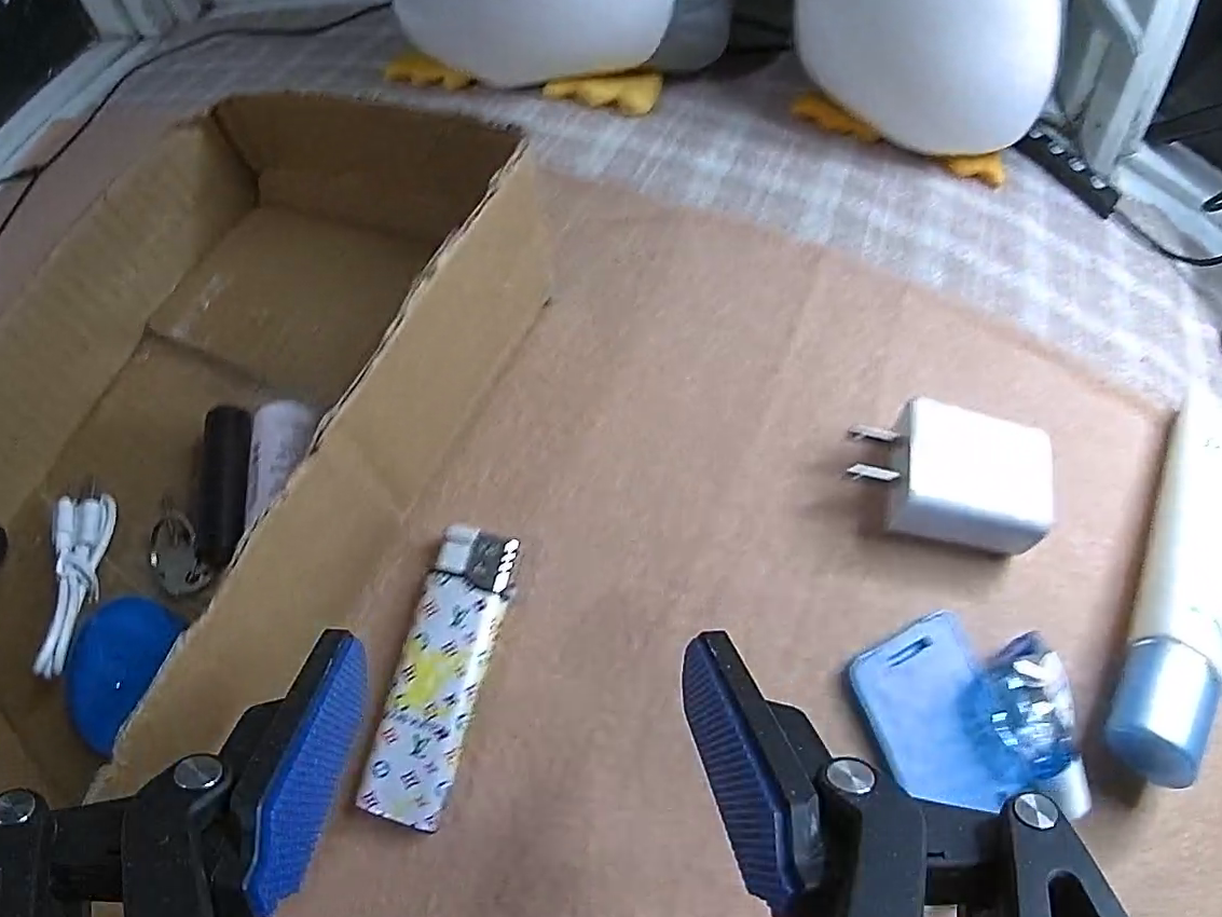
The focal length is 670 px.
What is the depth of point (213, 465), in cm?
19.7
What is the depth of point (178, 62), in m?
0.42
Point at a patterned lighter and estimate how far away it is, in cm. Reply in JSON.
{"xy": [439, 683], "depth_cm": 16.3}
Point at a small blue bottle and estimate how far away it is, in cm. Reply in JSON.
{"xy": [1032, 715], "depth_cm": 12.5}
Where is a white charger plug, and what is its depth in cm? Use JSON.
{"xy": [968, 489], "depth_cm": 14.9}
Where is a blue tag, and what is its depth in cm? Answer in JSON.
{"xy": [924, 710], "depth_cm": 14.3}
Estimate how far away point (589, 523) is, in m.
0.19
